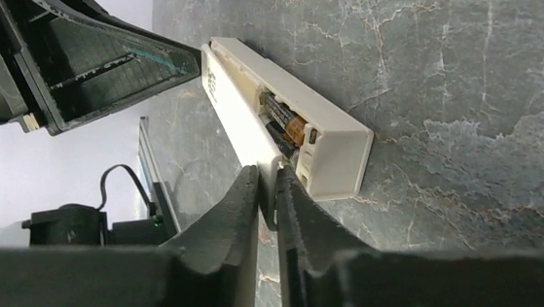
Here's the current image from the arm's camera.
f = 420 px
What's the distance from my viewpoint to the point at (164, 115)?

55.0 cm

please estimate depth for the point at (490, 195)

11.2 cm

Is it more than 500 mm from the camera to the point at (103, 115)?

no

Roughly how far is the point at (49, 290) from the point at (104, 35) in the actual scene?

22.2 cm

